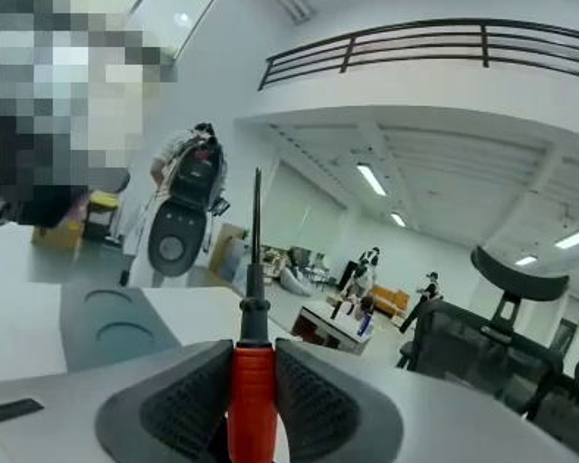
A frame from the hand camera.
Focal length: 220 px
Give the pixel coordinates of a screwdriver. (252, 399)
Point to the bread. I don't see the bread anywhere in the frame.
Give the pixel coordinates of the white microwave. No white microwave in view, so I can't say.
